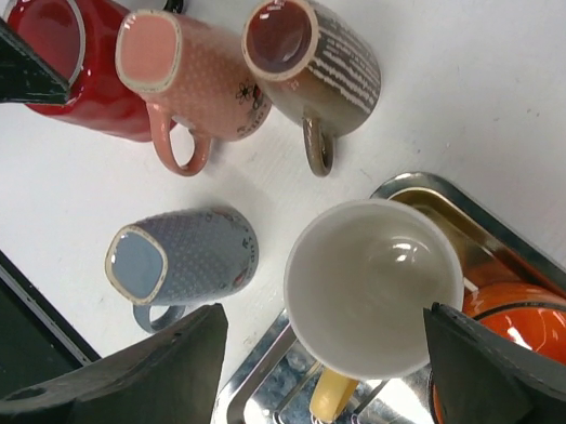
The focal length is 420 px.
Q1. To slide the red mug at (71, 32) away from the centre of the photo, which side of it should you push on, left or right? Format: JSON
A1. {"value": "right"}

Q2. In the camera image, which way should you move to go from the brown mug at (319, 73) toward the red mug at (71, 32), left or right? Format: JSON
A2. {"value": "left"}

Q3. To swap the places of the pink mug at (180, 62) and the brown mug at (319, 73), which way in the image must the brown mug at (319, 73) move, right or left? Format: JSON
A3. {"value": "left"}

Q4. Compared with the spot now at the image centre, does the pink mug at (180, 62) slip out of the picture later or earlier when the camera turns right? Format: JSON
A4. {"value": "earlier"}

